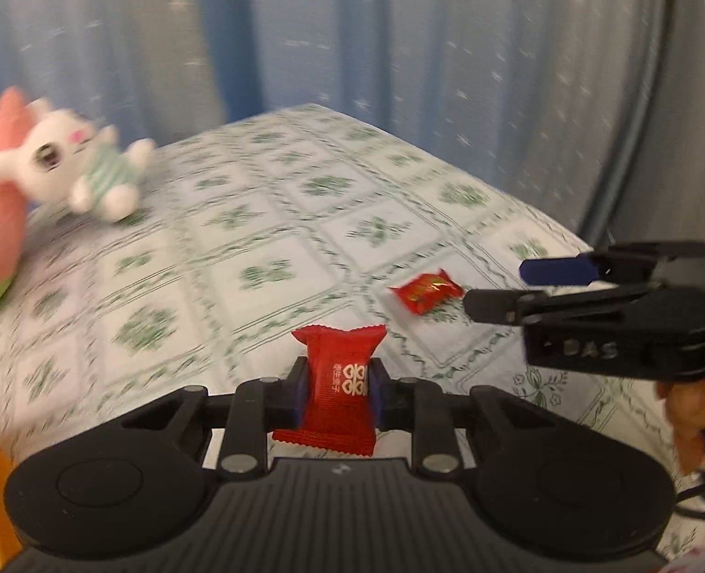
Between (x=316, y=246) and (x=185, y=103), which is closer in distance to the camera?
(x=316, y=246)

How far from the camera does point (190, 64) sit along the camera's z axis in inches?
15.55

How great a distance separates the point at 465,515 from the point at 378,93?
74.3cm

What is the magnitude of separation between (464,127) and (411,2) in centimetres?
30.7

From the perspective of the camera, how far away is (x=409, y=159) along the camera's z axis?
37.1cm

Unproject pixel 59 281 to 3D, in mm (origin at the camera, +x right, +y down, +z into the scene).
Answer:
(-287, -4, 248)

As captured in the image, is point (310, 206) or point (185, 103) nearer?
point (310, 206)

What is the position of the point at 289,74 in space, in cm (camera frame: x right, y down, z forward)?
(-11.1, -38.7, 53.4)

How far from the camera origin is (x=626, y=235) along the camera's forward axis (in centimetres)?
85.3

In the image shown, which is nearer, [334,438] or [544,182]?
[334,438]

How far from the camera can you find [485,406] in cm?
8.3

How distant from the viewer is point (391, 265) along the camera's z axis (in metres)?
0.257

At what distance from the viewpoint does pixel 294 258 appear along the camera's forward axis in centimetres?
26.2

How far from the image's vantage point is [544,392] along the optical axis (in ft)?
0.603

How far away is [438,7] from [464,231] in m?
0.546

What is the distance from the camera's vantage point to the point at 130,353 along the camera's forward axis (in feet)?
0.655

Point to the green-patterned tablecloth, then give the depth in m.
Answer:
(267,248), 0.270 m

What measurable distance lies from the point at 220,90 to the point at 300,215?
337 millimetres
